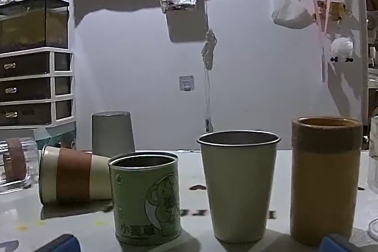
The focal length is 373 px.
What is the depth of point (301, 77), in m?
1.317
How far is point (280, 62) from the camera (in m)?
1.320
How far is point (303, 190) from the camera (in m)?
0.350
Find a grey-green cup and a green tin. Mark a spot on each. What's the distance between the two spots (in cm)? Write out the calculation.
Grey-green cup: pixel (238, 185), depth: about 34.8 cm
Green tin: pixel (145, 203), depth: about 35.9 cm
Difference across the image: about 9.1 cm
Depth difference = 35.9 - 34.8 = 1.1 cm
Total distance = sqrt(difference across the image^2 + depth difference^2) = sqrt(9.1^2 + 1.1^2) = 9.2 cm
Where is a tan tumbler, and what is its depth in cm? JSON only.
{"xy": [326, 180], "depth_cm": 33.4}
